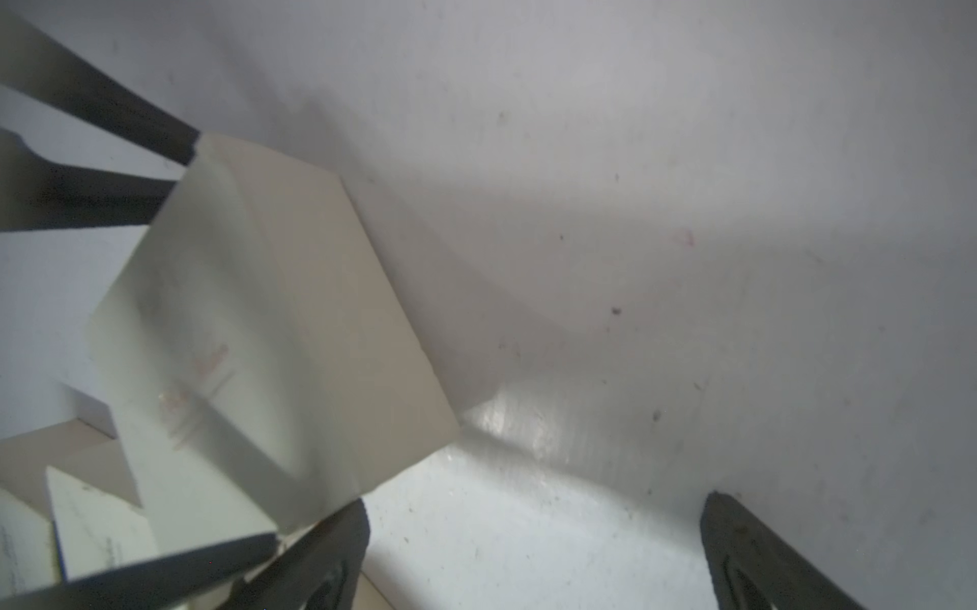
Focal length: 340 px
Work out how much the end effector should move sideways and vertically to point at the box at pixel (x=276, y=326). I need it in centimetres. Digits only. Use signs: + is right and up.
[-5.9, 4.7]
What depth would a depth sensor at the camera report for the box? I need it in centimetres. Digits only.
8.4
